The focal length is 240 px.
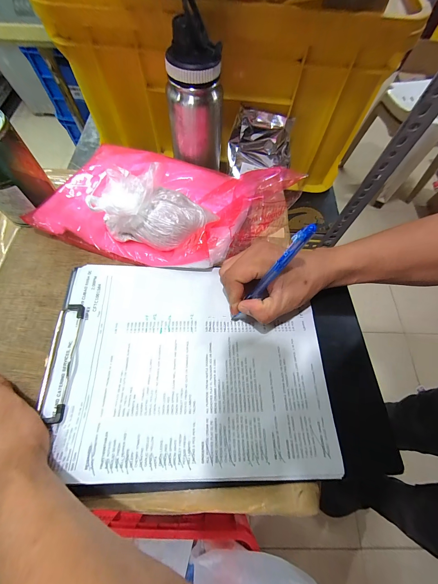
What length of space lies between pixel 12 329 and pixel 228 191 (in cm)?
31.1

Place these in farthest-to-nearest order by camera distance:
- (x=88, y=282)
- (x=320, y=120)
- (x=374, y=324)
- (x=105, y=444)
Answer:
1. (x=374, y=324)
2. (x=320, y=120)
3. (x=88, y=282)
4. (x=105, y=444)

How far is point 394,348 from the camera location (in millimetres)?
1172

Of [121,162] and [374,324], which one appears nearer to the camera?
[121,162]

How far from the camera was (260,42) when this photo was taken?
12.42 inches

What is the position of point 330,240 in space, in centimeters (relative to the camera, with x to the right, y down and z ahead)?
(24.2, -11.1, 52.5)

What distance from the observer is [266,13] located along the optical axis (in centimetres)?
28.9

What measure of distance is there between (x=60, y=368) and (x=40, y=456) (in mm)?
78

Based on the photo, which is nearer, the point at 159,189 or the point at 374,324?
the point at 159,189

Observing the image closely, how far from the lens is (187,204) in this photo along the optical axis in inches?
12.10

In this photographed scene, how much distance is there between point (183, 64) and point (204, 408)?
37.8cm

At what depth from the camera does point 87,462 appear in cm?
21.0

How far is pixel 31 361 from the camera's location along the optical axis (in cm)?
25.8

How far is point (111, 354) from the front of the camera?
0.257 metres

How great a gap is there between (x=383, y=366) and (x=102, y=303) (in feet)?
4.282

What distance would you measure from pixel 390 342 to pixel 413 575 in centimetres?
84.5

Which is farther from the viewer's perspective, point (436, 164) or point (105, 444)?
point (436, 164)

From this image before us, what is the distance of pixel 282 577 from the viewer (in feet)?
1.736

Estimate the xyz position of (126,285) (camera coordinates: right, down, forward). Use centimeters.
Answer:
(-11.1, -0.7, 29.1)

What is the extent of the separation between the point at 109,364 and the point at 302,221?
44.6 cm

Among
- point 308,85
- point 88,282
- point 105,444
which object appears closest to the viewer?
point 105,444

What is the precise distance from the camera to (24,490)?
161mm

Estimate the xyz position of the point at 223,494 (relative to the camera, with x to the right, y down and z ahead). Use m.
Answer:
(0.004, 0.178, 0.214)
